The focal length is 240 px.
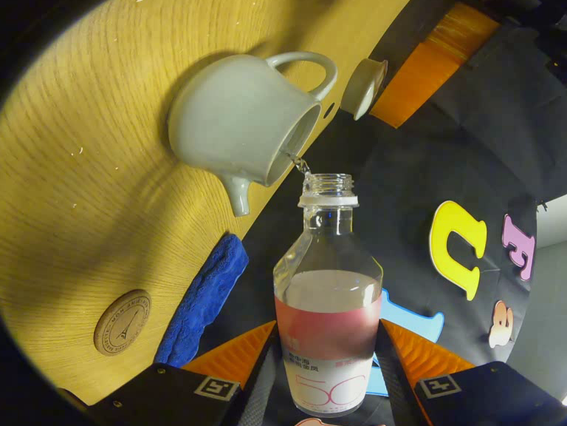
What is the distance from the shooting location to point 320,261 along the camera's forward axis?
0.099 metres

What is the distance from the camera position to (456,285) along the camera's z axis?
0.540 m

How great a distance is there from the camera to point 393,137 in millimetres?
633

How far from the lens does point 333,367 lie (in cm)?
9.3

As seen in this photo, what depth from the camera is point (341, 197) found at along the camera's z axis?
102mm

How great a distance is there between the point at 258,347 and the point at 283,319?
0.022 m

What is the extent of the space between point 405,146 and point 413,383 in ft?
2.393

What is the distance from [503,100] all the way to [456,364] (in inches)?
41.31

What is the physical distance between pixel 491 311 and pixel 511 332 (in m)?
0.261

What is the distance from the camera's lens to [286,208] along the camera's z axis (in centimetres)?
58.5

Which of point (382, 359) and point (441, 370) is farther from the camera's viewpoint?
point (382, 359)

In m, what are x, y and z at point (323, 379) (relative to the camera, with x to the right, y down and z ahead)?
(0.016, 0.100, 0.095)

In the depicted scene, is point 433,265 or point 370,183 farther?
point 370,183

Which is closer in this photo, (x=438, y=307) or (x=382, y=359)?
(x=382, y=359)

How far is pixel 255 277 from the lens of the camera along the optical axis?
50.3 centimetres

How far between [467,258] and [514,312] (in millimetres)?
483

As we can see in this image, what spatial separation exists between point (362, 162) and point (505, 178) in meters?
0.595

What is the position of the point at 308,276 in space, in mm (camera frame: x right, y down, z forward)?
(10, 30, 96)

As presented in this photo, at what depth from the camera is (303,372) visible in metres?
0.100

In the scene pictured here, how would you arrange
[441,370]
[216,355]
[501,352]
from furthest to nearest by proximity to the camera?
[501,352], [216,355], [441,370]

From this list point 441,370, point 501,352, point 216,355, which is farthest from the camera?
point 501,352

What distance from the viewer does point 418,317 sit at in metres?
0.483

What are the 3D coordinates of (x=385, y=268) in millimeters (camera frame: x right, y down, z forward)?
(251, 159, 534)
